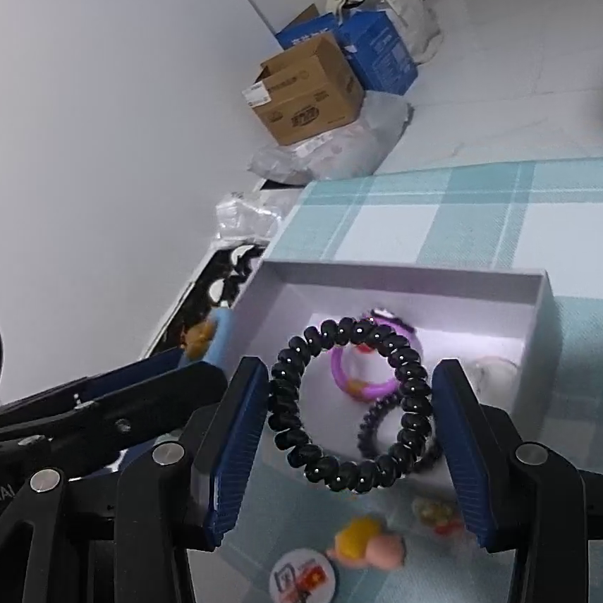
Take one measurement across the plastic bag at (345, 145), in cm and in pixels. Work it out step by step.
True size: about 43.8 cm
Endpoints: (278, 181), (410, 111)
Size in the image = sqrt((410 - 278)^2 + (181 - 111)^2) = 149 px
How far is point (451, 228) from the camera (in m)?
0.306
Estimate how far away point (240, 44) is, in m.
1.183
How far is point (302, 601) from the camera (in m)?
0.169
